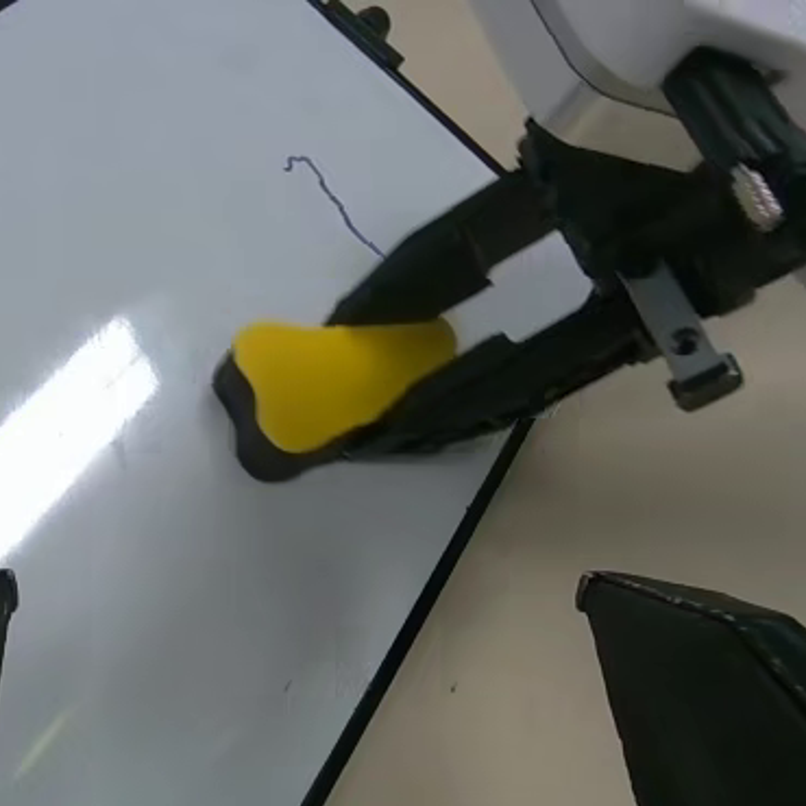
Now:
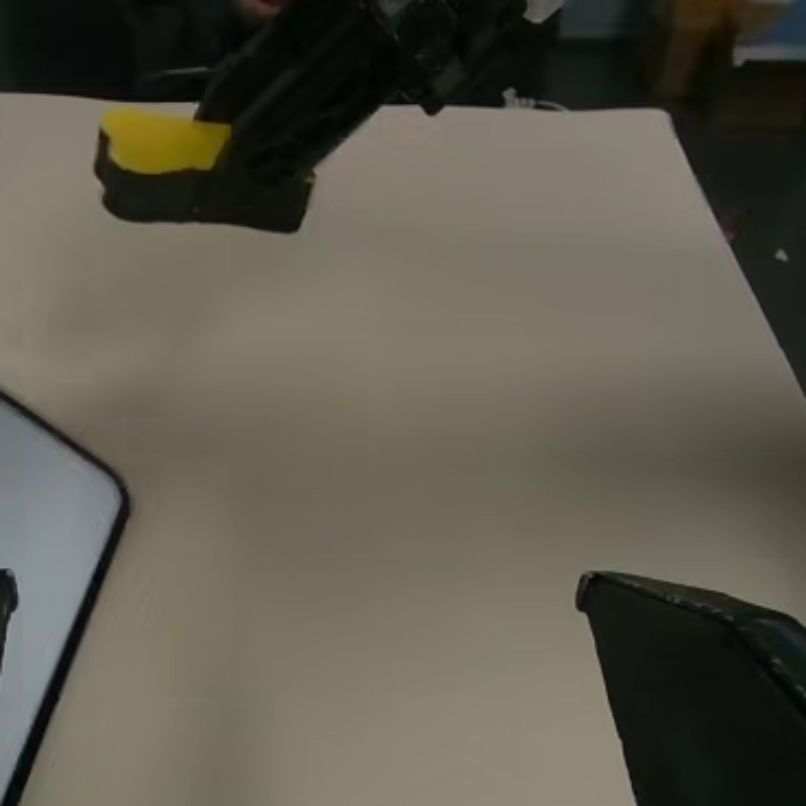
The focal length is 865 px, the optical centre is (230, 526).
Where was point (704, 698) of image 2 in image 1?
on the gripper
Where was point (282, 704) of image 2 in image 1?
[785, 435]
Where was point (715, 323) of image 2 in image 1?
out of view
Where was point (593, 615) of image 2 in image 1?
on the gripper
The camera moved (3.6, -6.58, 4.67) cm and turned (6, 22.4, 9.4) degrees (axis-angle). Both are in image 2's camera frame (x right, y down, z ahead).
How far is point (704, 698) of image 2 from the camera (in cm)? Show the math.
Same point in image 1: it moves with the camera, so can't triangulate
Depth by eye: about 7.8 cm
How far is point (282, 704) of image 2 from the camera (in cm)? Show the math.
Same point in image 1: (785, 435)
Lens distortion: too large to triangulate
Depth by eye: about 24.2 cm
